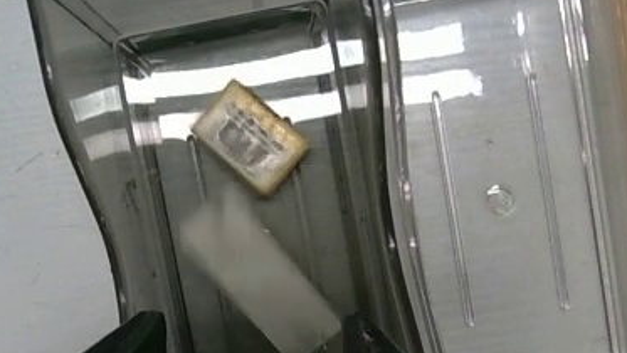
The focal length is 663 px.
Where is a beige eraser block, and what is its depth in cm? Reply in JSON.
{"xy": [251, 136], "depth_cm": 20.7}
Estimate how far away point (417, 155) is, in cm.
21.9
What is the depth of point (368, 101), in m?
0.17
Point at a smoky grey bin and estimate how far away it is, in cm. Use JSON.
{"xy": [88, 98], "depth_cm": 17.6}
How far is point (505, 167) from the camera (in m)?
0.22
